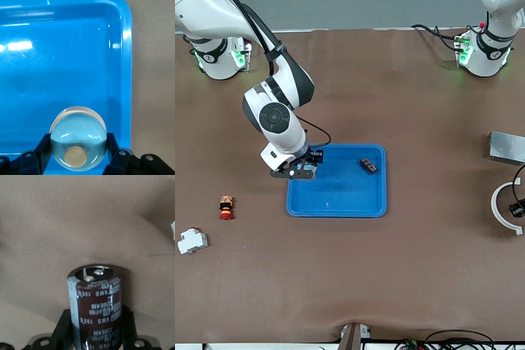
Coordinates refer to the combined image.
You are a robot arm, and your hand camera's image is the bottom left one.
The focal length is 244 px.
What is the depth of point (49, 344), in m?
0.117
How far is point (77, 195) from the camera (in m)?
0.136
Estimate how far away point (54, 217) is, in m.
0.141
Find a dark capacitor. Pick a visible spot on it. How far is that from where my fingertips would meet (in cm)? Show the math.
Where the fingertips would meet: pixel (97, 332), depth ≈ 16.4 cm
Dark capacitor: pixel (96, 310), depth ≈ 13.0 cm
Ahead = object depth − fingertip depth = 13.0 − 16.4 = -3.4 cm
Right of the fingertips ≈ 0.1 cm
Down from the fingertips ≈ -2.5 cm
Total distance = √(ahead² + right² + down²) = √((-3.4)² + 0.1² + (-2.5)²) = 4.2 cm
